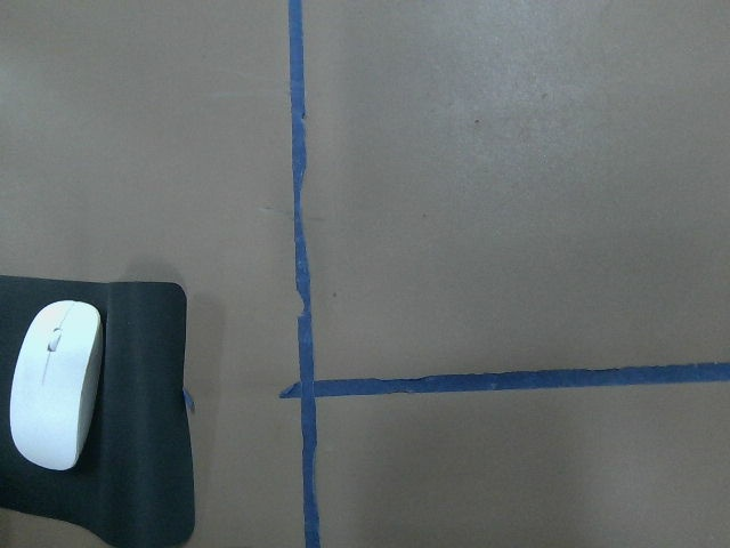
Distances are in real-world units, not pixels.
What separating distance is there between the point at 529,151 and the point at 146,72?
0.283 m

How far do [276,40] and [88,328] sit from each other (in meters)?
0.235

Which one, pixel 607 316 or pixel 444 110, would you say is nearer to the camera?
pixel 607 316

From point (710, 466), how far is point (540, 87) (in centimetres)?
23.1

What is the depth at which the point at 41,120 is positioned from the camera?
0.413 m

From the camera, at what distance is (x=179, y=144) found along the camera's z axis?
0.378m

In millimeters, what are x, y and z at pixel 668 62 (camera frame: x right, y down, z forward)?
(175, -121, 304)

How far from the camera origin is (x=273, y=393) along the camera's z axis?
338mm

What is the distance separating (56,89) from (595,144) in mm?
398

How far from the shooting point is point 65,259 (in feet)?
1.282

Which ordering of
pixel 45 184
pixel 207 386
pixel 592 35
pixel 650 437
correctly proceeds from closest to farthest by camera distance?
pixel 650 437 < pixel 592 35 < pixel 207 386 < pixel 45 184

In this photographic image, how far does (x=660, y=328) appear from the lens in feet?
0.945

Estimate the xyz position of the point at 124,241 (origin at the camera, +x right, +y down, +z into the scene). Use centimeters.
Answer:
(-17.4, -2.2, 38.0)

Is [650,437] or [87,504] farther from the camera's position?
[87,504]

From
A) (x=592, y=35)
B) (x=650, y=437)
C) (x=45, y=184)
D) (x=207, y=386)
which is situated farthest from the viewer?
(x=45, y=184)

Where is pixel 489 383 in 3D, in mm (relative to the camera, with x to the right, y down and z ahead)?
(72, 64, 306)

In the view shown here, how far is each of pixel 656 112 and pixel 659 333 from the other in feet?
0.414

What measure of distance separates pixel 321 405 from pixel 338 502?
5.8 centimetres

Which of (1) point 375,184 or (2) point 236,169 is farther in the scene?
(2) point 236,169

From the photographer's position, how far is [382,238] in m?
0.333

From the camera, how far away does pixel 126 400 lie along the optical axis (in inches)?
13.33

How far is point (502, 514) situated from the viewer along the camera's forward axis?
296mm

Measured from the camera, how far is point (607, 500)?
0.284 metres
